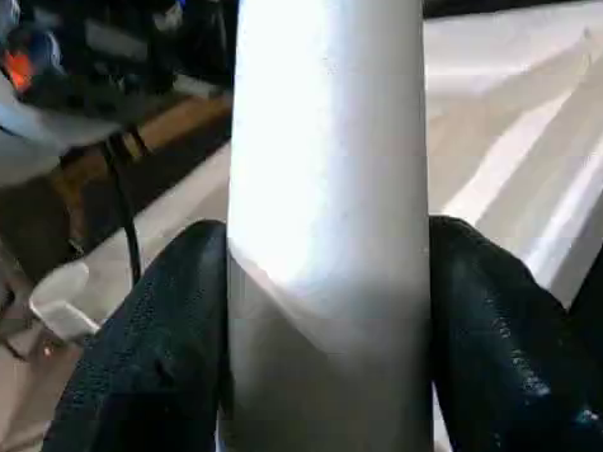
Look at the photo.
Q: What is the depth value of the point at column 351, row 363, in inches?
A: The point at column 351, row 363 sits about 3.1in away.
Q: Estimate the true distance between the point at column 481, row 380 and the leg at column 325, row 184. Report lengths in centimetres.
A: Around 3.7cm.
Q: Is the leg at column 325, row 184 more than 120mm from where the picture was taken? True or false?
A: False.
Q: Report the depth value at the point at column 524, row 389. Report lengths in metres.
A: The camera is 0.066m from the point at column 524, row 389.
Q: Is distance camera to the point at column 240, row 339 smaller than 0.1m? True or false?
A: True.
